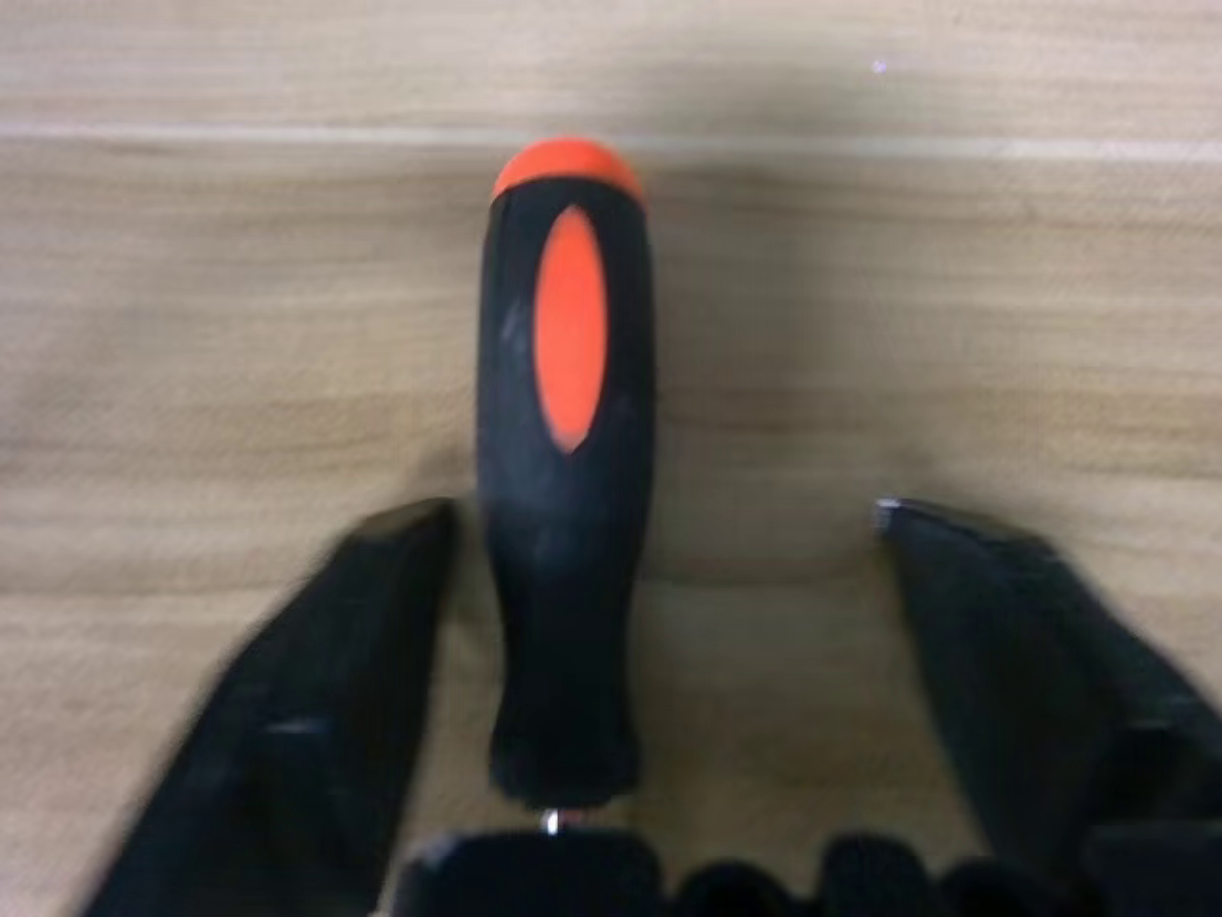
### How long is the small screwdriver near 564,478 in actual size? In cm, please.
8.5 centimetres

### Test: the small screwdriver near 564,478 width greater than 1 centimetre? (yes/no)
yes

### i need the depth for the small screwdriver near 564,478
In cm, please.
9.1 centimetres

